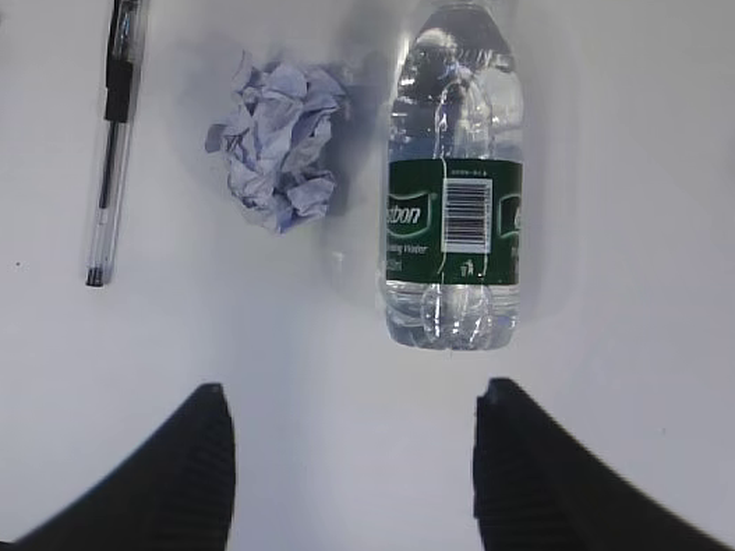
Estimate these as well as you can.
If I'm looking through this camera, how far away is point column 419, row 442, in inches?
14.0 in
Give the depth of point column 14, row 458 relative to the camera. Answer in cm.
35.8 cm
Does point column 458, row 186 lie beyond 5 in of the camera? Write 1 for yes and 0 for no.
1
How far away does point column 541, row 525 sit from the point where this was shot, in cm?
8.6 cm
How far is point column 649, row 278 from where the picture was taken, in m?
0.349 m
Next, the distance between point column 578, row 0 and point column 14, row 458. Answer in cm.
36.9 cm
